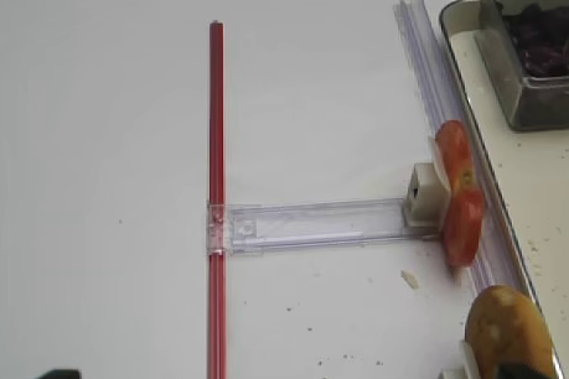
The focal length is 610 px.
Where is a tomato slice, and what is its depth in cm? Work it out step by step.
Pixel: (466, 207)
Edges: (454, 266), (470, 189)
Span in pixels = √((470 − 454)² + (266 − 189)²) = 79 px
Actual span ≈ 4.7 cm
Distance = focal length × actual span ÷ span in pixels = 610 × 4.7 ÷ 79 = 36.3 cm
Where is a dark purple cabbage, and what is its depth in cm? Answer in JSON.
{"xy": [560, 42], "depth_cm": 47.2}
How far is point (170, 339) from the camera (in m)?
0.36
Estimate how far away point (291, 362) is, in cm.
35.5
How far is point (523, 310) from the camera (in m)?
0.27
